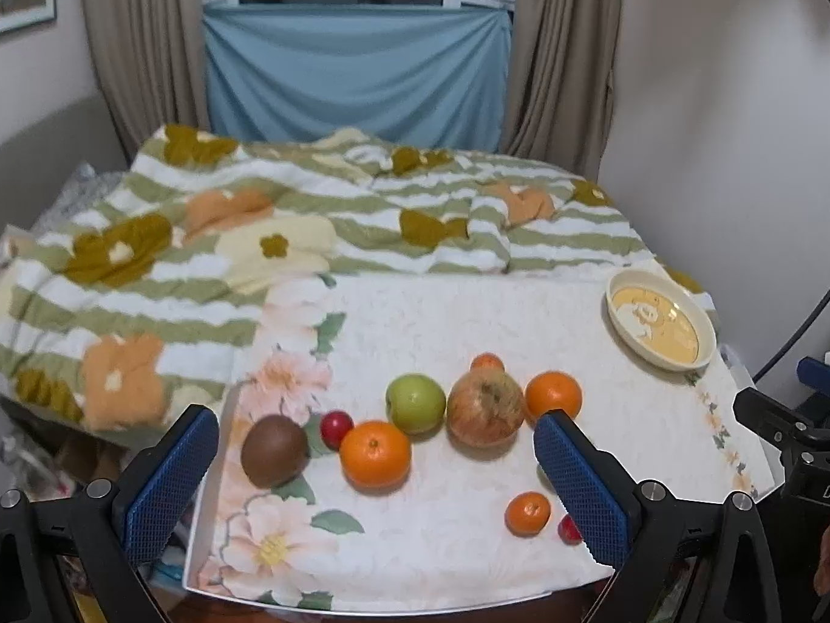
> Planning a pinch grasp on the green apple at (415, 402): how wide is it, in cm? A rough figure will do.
5 cm, roughly.
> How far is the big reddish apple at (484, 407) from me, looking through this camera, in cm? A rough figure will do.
Roughly 29 cm.
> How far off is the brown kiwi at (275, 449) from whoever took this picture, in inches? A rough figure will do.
I'd estimate 11 in.
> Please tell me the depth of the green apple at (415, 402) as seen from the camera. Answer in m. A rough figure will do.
I'd say 0.31 m.
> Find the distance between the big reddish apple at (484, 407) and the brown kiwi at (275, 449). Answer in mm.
Estimated: 174 mm.
